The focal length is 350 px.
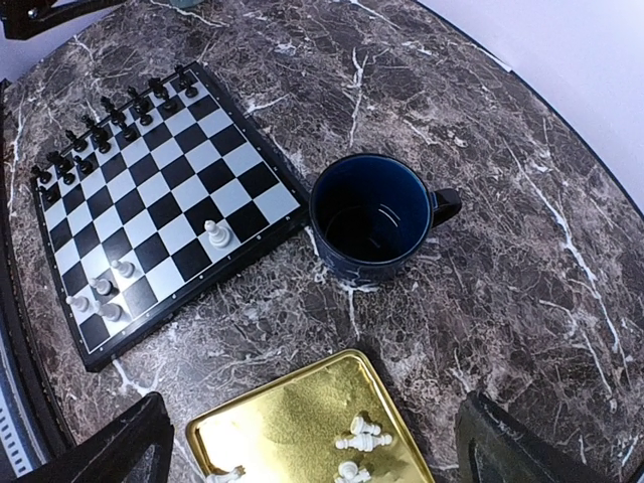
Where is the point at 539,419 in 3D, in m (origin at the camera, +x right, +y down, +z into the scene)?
(0.218, 0.170, 0.252)

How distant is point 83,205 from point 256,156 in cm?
21.0

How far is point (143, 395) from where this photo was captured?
0.279 meters

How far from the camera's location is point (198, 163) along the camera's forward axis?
34.1 cm

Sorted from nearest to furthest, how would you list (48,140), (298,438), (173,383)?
(298,438) < (173,383) < (48,140)

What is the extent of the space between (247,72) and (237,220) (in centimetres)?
22.1

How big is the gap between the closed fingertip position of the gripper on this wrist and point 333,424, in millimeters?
200

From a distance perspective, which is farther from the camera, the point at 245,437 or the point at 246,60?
the point at 246,60

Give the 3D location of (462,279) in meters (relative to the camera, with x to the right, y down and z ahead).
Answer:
(0.141, 0.035, 0.304)

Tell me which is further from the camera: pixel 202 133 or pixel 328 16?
pixel 328 16

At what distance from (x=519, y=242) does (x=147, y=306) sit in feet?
1.222

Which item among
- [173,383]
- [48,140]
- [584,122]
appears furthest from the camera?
[48,140]

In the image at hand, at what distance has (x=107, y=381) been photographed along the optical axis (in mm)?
283

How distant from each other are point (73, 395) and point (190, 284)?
18.7 centimetres

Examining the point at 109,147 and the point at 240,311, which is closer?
the point at 240,311

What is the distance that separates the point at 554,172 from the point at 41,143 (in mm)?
707

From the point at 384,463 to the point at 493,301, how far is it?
17.9 cm

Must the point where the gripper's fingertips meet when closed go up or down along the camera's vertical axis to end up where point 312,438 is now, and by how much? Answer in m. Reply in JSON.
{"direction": "down", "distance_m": 0.114}

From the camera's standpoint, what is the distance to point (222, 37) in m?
0.439

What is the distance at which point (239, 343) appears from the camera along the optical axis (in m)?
0.294

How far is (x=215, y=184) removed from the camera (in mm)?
330

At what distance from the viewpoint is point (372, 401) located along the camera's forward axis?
0.885ft

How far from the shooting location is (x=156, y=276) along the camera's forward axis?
0.986ft

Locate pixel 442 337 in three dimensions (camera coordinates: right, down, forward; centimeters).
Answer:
(11.6, 8.5, 28.7)

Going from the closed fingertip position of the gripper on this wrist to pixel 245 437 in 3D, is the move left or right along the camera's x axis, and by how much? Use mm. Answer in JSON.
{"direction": "left", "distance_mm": 59}

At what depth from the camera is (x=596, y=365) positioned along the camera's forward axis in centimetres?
26.2

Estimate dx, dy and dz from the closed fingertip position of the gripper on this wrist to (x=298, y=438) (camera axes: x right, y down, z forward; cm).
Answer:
(-1.3, 11.4, 16.8)
